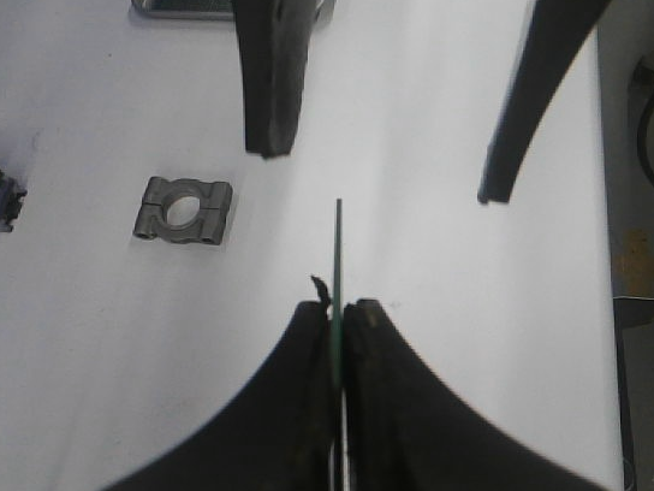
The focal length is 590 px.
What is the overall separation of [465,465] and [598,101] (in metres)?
0.343

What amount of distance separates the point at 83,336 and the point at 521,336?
0.788 feet

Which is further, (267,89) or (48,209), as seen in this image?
(48,209)

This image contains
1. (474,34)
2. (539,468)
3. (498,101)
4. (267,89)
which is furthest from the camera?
(474,34)

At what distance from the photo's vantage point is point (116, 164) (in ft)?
1.266

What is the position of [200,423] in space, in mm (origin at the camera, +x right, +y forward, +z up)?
(-66, 314, -91)

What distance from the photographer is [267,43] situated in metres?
0.127

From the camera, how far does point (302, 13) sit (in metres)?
0.138

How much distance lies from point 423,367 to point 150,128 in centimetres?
34.0

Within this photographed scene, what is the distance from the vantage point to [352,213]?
1.143 feet

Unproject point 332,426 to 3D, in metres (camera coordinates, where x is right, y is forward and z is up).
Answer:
(0.001, 0.093, -0.028)

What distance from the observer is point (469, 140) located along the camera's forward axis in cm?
35.6

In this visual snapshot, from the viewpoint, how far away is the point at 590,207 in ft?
1.077

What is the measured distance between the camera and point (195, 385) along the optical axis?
322mm

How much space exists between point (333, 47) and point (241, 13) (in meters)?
0.287

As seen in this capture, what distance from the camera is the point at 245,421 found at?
77 millimetres

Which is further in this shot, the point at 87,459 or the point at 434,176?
the point at 434,176

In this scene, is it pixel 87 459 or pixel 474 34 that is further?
pixel 474 34

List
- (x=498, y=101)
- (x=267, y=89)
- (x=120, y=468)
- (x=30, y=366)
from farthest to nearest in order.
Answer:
1. (x=498, y=101)
2. (x=30, y=366)
3. (x=120, y=468)
4. (x=267, y=89)

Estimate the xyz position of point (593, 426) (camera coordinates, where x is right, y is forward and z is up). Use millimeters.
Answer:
(127, 287, -86)

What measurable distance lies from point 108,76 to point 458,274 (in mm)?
280

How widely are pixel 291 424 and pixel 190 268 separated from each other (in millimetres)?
283

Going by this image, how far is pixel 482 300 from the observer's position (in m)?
0.317
